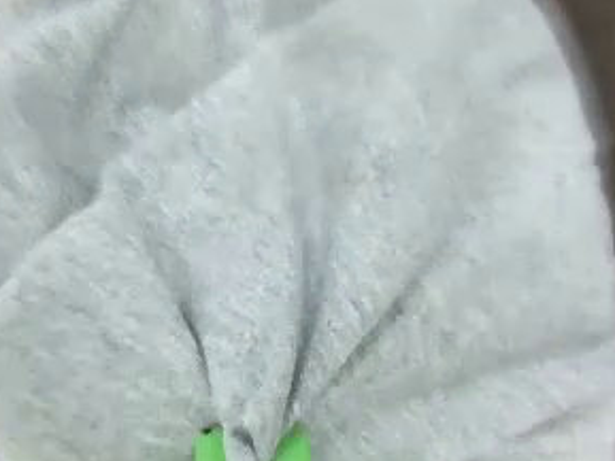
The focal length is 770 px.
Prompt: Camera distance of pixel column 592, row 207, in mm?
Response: about 178 mm

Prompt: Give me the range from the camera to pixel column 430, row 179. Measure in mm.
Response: about 159 mm

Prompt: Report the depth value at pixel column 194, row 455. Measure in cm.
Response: about 13.7 cm

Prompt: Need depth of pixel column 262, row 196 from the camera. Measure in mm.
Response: about 146 mm

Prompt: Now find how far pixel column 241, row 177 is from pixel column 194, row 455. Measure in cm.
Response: about 5.3 cm

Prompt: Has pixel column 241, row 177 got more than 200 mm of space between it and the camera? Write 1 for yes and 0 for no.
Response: 0

